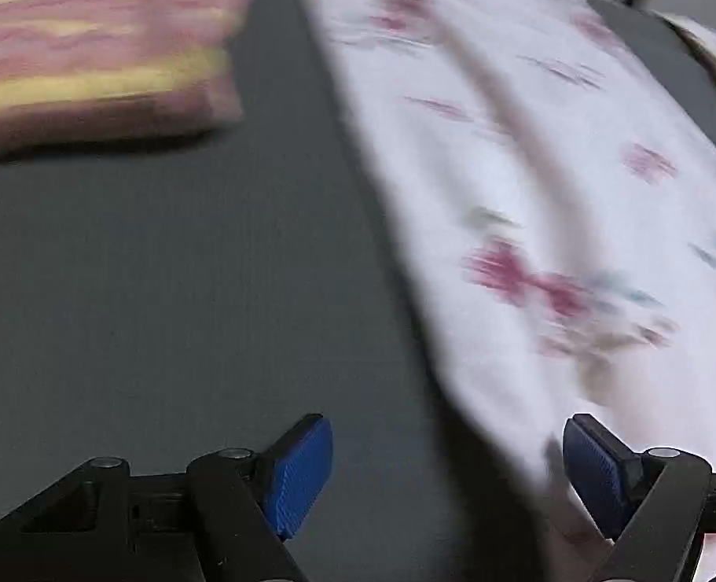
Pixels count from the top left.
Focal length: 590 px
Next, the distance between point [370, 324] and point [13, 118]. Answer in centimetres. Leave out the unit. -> 17.0
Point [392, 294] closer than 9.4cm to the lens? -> No
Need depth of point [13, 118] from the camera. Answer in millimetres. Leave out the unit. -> 208
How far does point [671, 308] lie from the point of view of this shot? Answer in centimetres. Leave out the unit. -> 19.4
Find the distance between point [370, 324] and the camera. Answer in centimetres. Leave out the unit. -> 18.1
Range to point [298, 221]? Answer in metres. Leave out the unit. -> 0.205
